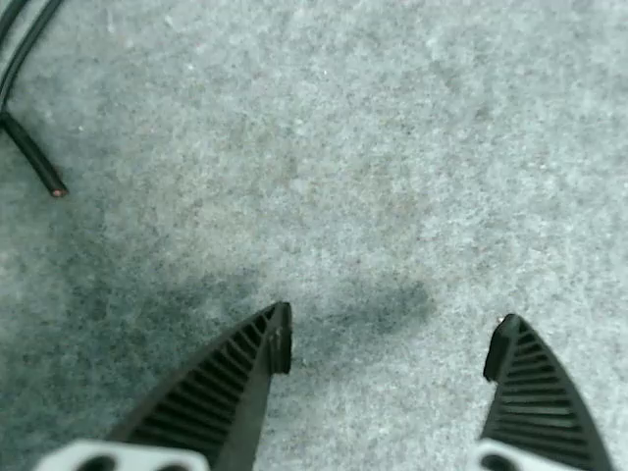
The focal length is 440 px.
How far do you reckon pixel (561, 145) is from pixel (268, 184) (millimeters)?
99 millimeters.
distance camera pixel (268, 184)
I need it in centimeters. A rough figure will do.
15 centimeters.
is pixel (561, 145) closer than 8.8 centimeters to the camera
No.
